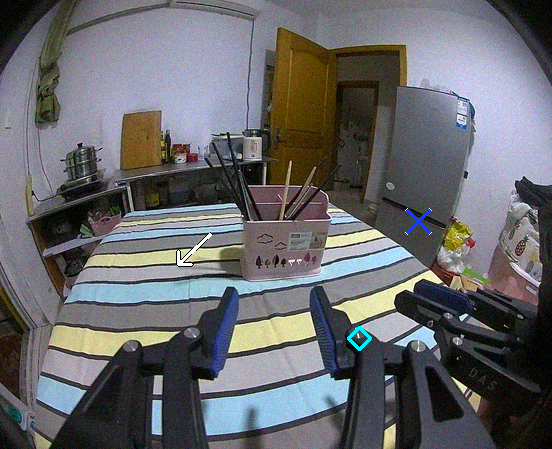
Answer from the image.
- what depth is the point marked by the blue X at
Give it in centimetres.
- 105.7 cm
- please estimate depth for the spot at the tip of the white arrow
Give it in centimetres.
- 37.0 cm
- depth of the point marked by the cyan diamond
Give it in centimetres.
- 7.2 cm
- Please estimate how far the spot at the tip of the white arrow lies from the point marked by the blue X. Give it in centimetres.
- 126.6 cm
